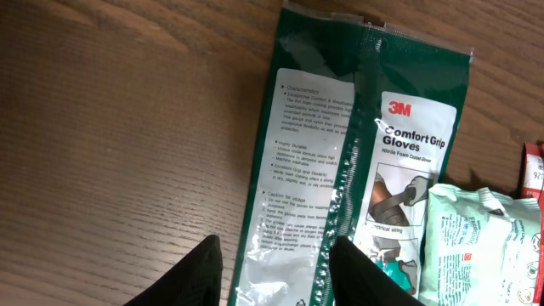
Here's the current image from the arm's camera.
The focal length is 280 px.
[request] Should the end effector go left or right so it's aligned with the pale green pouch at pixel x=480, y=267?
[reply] right
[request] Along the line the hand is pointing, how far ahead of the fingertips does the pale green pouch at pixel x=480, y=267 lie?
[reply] Still 2.4 in.
